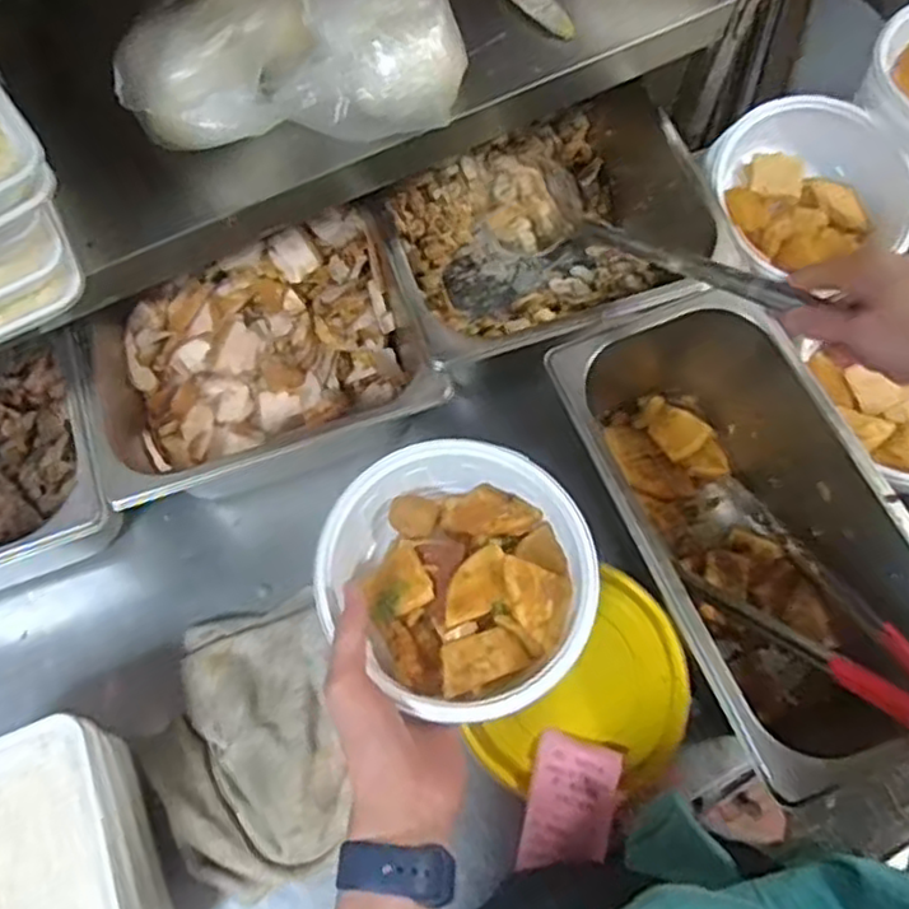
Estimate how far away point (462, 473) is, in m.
0.496
